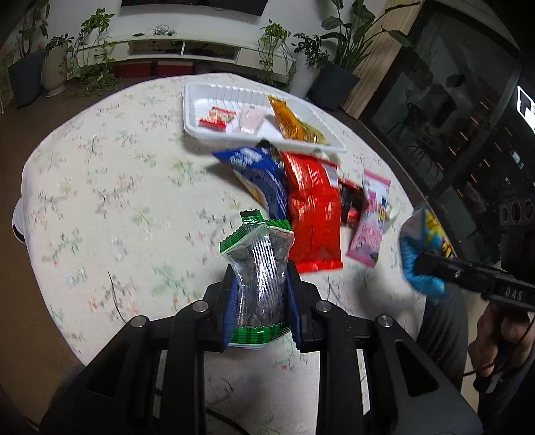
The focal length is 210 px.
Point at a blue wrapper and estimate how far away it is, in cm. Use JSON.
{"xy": [255, 168], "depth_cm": 21.2}
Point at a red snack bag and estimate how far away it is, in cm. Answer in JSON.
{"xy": [314, 207], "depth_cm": 19.4}
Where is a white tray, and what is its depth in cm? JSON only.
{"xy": [199, 95], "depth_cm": 34.3}
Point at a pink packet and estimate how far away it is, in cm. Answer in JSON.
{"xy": [364, 243], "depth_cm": 22.6}
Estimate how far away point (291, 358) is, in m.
0.139
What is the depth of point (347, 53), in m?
1.493
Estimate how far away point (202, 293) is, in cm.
15.3
